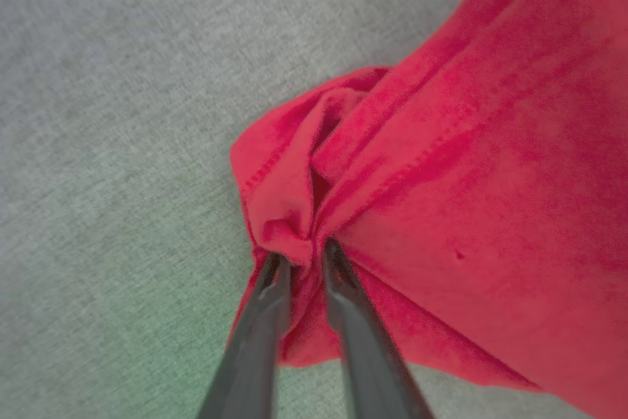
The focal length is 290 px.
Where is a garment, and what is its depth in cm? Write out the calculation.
Pixel: (462, 176)
Edges: (440, 29), (440, 369)
Span in pixels = 369 − 29 = 340 px
True span ≈ 11.6 cm
Depth = focal length × true span ÷ span in pixels = 290 × 11.6 ÷ 340 = 9.9 cm
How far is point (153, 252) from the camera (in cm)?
9.5
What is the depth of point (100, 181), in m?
0.093
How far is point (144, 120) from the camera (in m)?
0.093
